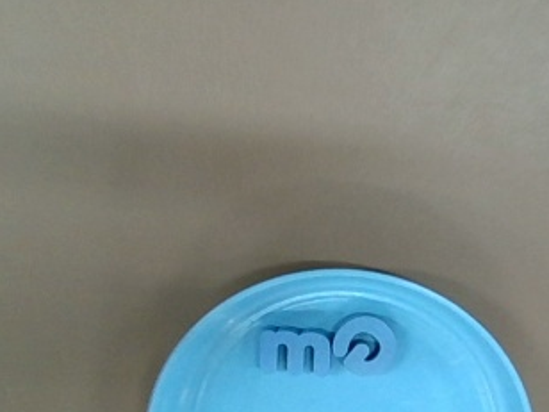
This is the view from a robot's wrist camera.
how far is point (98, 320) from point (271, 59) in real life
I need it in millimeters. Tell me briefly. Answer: Point (271, 59) and point (98, 320) sit about 160 millimeters from each other.
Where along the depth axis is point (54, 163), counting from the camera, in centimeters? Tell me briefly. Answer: Point (54, 163) is at a depth of 36.0 centimeters.
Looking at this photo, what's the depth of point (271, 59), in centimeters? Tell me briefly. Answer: In this image, the depth of point (271, 59) is roughly 33.6 centimeters.
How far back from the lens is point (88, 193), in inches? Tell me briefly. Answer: Point (88, 193) has a depth from the camera of 14.2 inches.
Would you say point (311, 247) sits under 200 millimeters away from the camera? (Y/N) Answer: N.
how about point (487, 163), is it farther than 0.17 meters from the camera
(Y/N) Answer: Y.
